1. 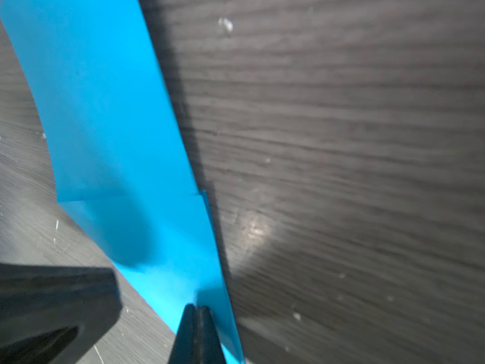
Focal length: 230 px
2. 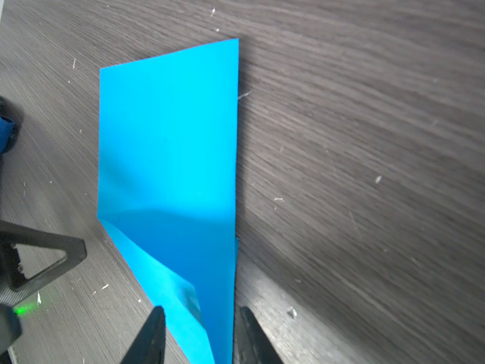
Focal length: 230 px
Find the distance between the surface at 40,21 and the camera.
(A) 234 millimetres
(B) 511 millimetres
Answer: A
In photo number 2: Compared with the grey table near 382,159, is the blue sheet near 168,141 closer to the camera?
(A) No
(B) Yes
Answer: A
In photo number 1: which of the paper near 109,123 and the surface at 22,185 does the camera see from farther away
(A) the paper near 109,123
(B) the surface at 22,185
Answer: B
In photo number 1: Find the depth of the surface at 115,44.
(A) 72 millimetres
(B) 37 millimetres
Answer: A
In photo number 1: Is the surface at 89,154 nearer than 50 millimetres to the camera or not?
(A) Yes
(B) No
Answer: B
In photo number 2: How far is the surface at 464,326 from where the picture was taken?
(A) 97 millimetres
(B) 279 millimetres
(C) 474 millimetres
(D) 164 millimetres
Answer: A
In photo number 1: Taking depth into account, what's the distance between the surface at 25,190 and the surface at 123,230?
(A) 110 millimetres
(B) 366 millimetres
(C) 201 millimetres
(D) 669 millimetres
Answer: A
